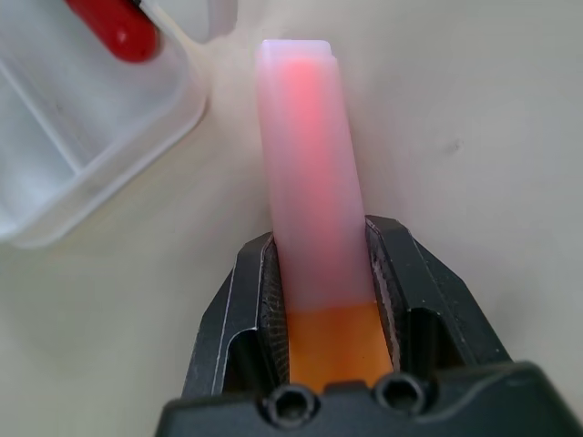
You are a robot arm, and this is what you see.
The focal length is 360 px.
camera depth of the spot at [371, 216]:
94 millimetres.
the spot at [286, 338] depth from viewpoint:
83 millimetres.
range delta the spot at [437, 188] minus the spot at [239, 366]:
43 millimetres.
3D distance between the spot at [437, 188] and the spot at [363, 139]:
26 millimetres.
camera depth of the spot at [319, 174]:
90 millimetres.
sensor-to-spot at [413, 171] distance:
106 millimetres.
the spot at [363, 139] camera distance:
108 millimetres.
